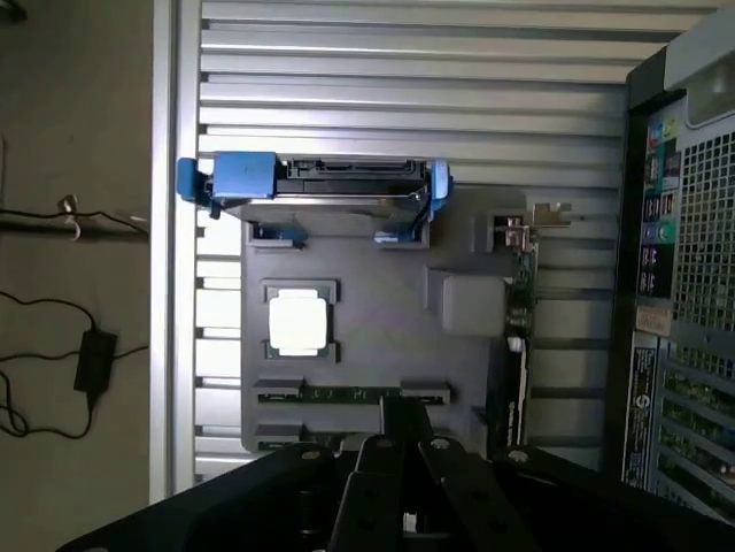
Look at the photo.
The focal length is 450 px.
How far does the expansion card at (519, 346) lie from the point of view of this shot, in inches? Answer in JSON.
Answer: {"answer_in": 10.7}
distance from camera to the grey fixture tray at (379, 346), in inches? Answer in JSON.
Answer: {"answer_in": 13.6}
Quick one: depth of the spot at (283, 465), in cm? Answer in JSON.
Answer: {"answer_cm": 9.8}
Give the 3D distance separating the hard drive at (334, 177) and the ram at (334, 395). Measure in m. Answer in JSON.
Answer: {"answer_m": 0.198}
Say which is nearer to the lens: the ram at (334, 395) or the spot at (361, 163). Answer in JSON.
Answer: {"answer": "spot at (361, 163)"}
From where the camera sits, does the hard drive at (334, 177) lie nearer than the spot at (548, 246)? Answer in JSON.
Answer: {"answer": true}
